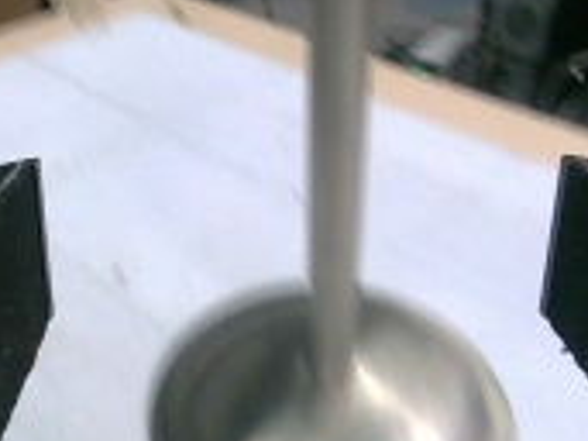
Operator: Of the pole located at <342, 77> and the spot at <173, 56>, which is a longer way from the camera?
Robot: the spot at <173, 56>
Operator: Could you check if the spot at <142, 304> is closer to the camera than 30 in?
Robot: yes
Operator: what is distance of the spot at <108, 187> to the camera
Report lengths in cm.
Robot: 45.3 cm, roughly.
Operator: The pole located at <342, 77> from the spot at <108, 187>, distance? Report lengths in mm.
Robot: Estimated: 262 mm.
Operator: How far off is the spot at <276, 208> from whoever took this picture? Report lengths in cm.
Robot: About 43.7 cm.
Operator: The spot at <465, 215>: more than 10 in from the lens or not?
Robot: yes
